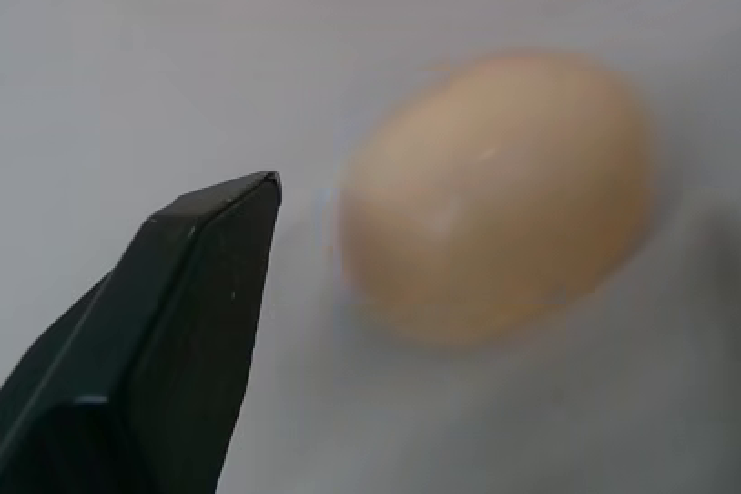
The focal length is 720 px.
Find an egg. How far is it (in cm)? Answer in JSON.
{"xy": [496, 199], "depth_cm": 9.1}
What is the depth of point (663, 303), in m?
0.105
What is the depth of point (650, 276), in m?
0.107
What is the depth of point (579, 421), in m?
0.101
